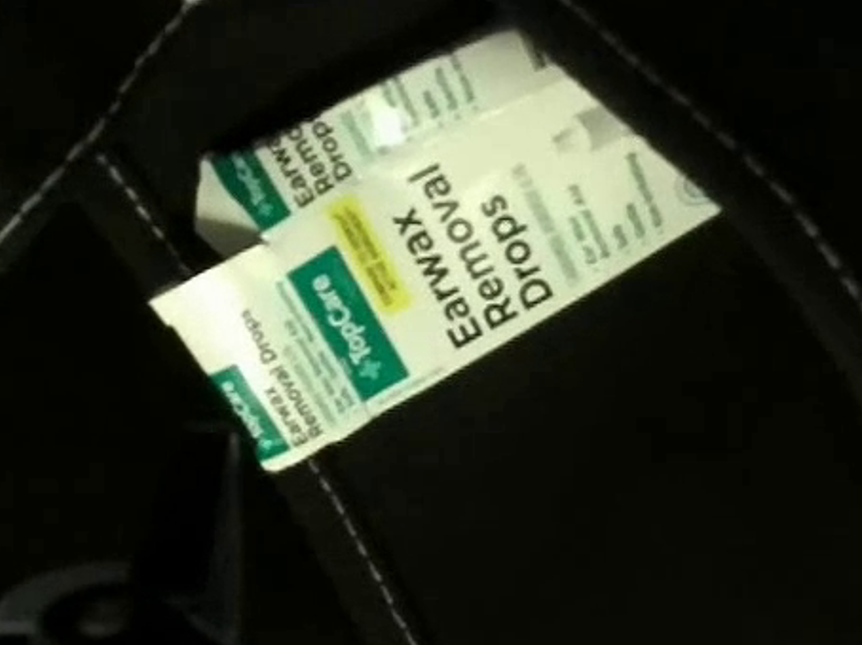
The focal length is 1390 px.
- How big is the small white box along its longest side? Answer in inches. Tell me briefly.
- About 3.5in.
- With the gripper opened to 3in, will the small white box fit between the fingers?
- yes
